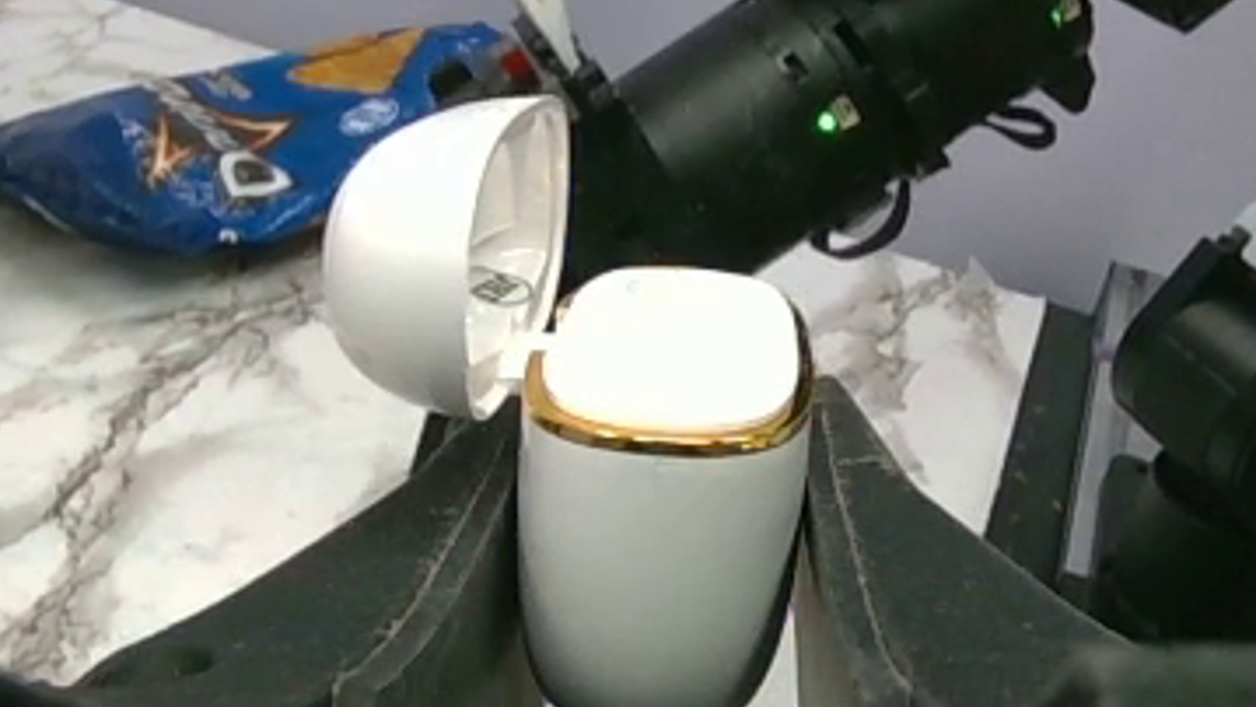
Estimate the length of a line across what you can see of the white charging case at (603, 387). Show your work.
Real size ≈ 5.2 cm
Opposite edges: (442, 113), (767, 666)
Size in the image = √((767 − 442)² + (666 − 113)²) = 641 px
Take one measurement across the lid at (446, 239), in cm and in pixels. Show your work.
Real size ≈ 2.5 cm
Opposite edges: (446, 113), (446, 411)
Size in the image = 411 − 113 = 298 px
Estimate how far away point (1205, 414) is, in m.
0.453
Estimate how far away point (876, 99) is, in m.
0.302
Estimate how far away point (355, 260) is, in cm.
10.4
